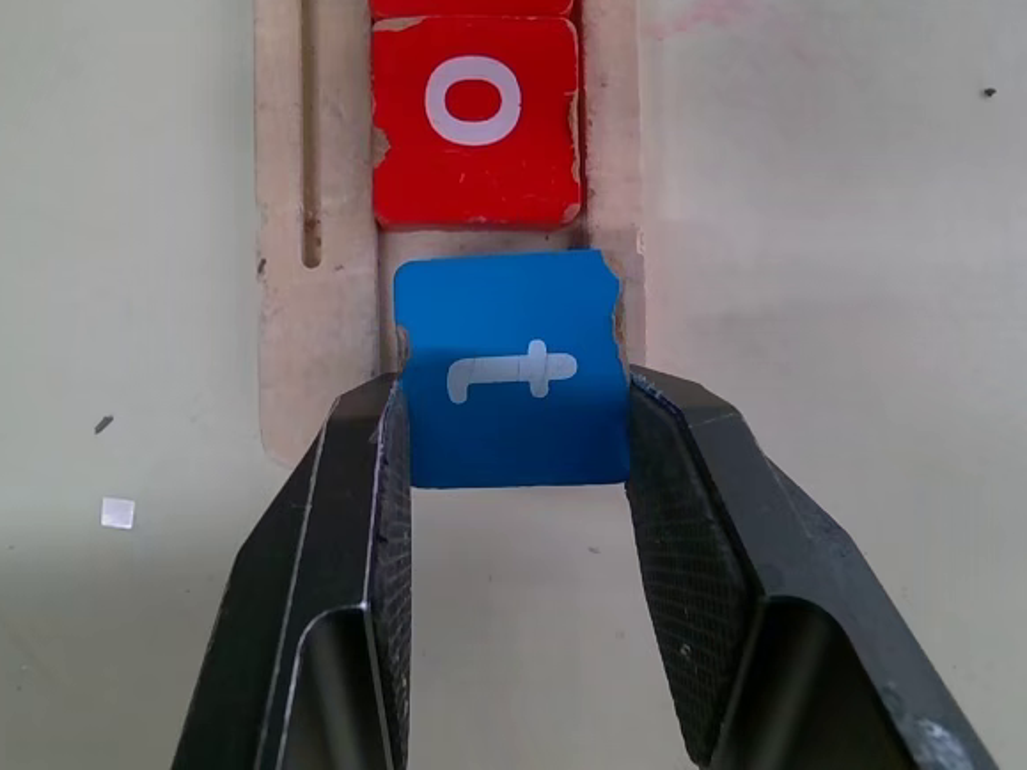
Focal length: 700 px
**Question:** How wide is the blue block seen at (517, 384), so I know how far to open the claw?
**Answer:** 2.8 cm

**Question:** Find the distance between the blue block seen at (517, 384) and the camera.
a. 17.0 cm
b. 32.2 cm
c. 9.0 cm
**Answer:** c

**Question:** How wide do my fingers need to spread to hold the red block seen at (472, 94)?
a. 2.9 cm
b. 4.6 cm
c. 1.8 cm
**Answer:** a

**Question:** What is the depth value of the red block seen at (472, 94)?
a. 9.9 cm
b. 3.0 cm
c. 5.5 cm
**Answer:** a

